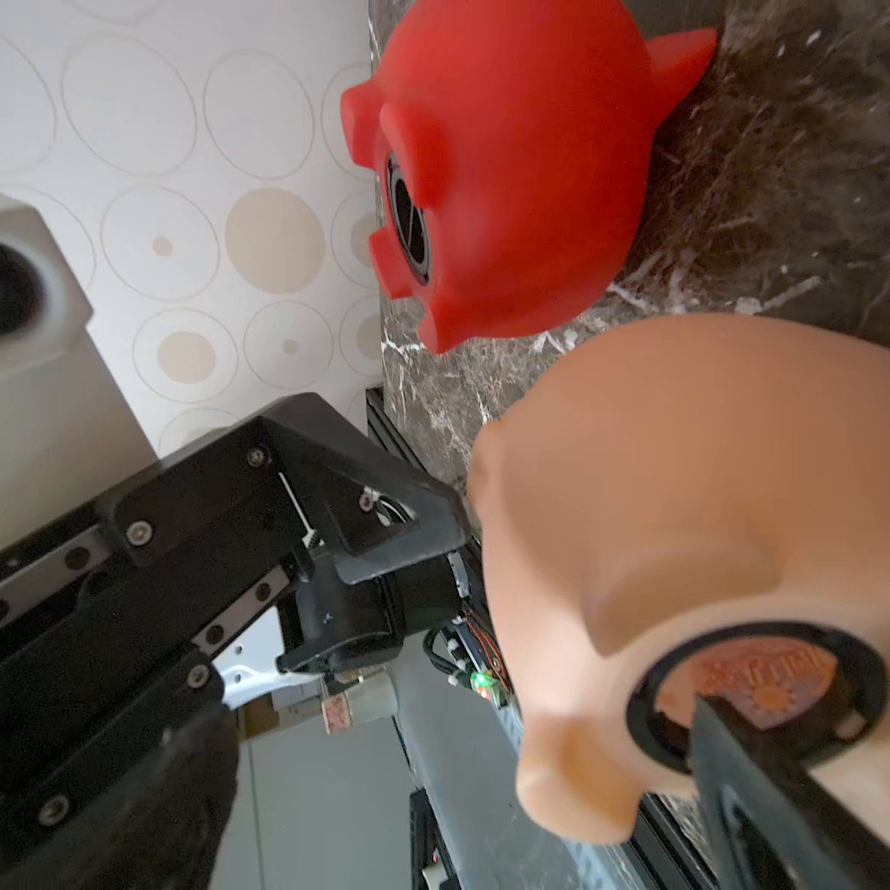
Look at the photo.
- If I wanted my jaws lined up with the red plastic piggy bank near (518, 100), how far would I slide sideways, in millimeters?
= 14 right
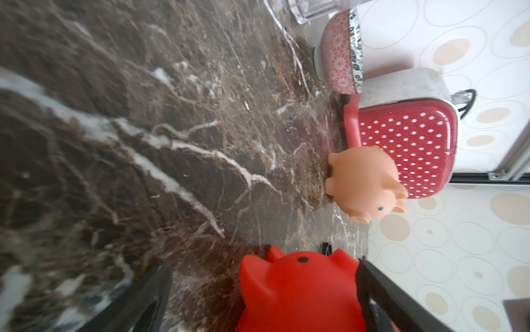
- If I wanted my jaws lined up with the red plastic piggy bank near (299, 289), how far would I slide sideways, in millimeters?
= 22 right
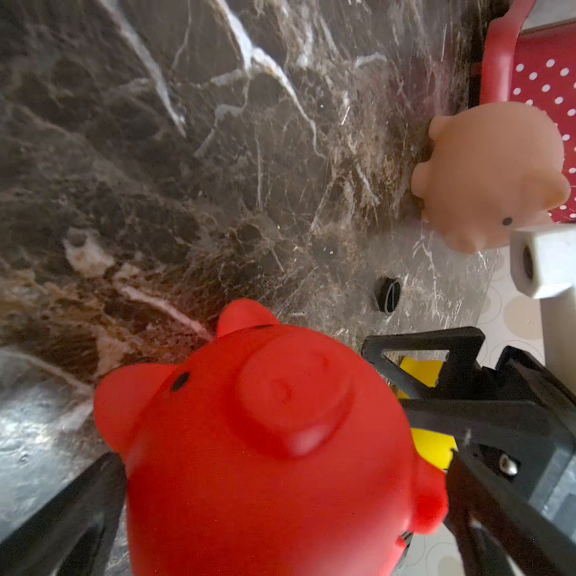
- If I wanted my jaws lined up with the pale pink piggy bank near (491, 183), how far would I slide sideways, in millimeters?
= 160 right
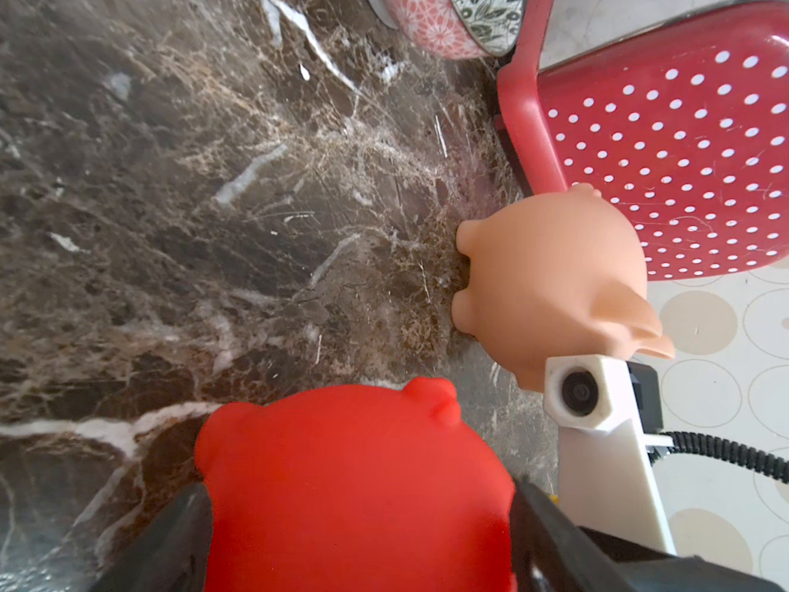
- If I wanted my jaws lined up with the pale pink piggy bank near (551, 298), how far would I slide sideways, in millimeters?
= 108 right
